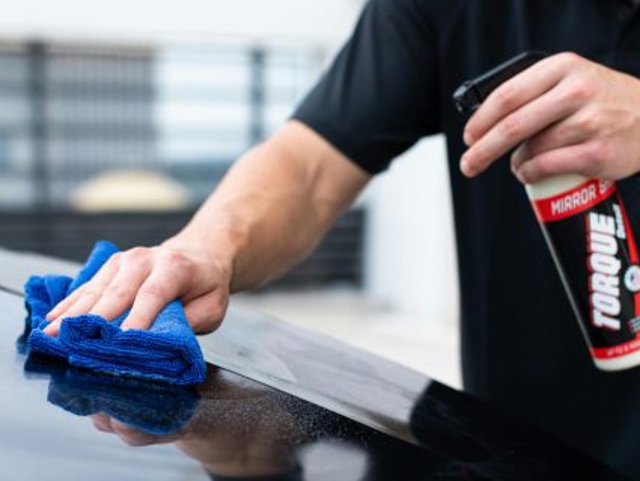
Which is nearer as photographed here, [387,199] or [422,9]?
[422,9]

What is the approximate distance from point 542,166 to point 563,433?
641 mm

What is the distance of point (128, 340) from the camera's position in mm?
739

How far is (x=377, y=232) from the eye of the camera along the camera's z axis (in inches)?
255

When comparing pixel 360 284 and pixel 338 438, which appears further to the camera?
pixel 360 284

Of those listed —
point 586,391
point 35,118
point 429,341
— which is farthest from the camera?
point 35,118

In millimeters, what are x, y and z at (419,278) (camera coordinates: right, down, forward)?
(671, 254, 5791)

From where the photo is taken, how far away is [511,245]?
136 centimetres

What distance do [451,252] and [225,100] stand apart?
213cm

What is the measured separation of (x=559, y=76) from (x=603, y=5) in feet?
1.69

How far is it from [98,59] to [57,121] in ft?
1.76

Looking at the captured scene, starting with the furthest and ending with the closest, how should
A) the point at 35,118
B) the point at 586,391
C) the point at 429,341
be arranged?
the point at 35,118
the point at 429,341
the point at 586,391

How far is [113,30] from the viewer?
18.7ft

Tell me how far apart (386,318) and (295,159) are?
4.56 m

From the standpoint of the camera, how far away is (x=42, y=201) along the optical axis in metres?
6.24

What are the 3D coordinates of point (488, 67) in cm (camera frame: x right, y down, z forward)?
(27, -27, 135)

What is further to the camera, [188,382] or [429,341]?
[429,341]

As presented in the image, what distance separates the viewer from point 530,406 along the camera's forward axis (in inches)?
53.7

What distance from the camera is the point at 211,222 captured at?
3.92 feet

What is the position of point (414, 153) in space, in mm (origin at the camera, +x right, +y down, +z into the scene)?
(634, -584, 5733)

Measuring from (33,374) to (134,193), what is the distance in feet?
19.1

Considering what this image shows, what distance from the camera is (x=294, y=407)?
713 mm

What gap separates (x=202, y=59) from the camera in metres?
6.26
